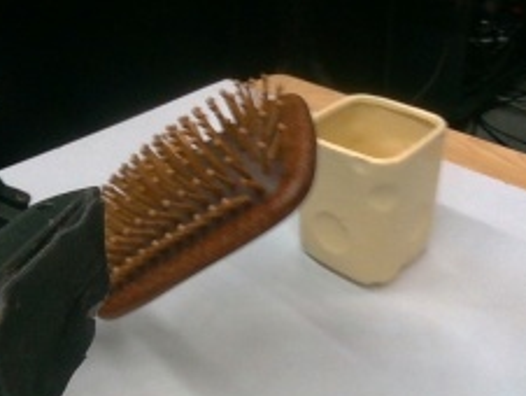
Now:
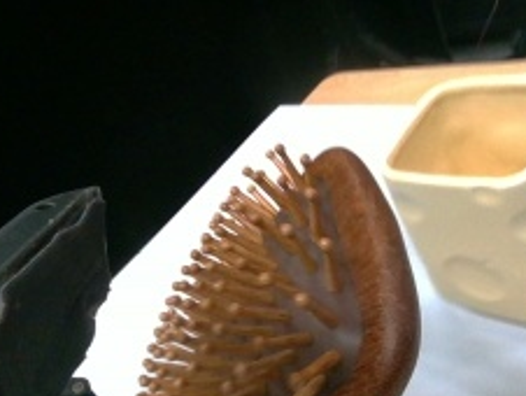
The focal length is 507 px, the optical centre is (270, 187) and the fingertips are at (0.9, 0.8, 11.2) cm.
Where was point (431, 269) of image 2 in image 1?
[303, 219]
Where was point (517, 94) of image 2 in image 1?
[406, 118]
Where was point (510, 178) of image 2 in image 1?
[380, 159]
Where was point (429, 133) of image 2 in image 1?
[339, 126]
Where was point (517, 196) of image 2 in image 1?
[380, 173]
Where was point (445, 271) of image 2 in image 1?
[313, 222]
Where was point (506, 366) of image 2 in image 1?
[328, 303]
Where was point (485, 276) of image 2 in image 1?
[338, 231]
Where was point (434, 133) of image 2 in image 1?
[342, 128]
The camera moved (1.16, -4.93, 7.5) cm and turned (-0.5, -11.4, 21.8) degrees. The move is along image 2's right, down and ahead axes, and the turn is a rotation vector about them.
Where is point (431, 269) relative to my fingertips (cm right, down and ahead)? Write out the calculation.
Match in image 1: (303, 219)
Lens distortion: small
With the camera's turn undone = (303, 219) rotated by (0.5, 11.4, -21.8) degrees = (414, 181)
Parallax in y = 181 - 269 = -88 px
Pixels from centre = 181 - 187 = -6 px
Depth = (focal length * move down - pixels from centre * move ahead) / parallax = (507 * (-4.93) - (-6) * 7.5) / (-88) = (-2499.51 - (-45)) / (-88) = -2454.51 / (-88) = 27.9 cm
Right of the camera = (x - centre x) * depth / focal length = (431 - 270) * 27.9 / 507 = 8.9 cm
Down from the camera = (y - centre y) * depth / focal length = (269 - 187) * 27.9 / 507 = 4.5 cm
Offset = (right, down, depth) - fingertips = (8.9, 4.5, 27.9) - (0.9, 0.8, 11.2) = (8.0, 3.7, 16.7) cm
Is that point where the fingertips would close? no
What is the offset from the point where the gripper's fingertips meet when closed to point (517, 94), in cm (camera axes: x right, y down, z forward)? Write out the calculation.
Match in image 1: (406, 118)
Lens distortion: small
With the camera's turn undone = (406, 118) rotated by (0.5, 11.4, -21.8) degrees = (479, 40)
Parallax in y = 40 - 94 = -54 px
Pixels from centre = 40 - 187 = -147 px
Depth = (focal length * move down - pixels from centre * move ahead) / parallax = (507 * (-4.93) - (-147) * 7.5) / (-54) = (-2499.51 - (-1102.5)) / (-54) = -1397.01 / (-54) = 25.9 cm
Right of the camera ≈ 12.8 cm
Down from the camera ≈ -4.8 cm
Offset = (right, down, depth) - fingertips = (12.8, -4.8, 25.9) - (0.9, 0.8, 11.2) = (11.9, -5.6, 14.7) cm
Is that point where the fingertips would close? no
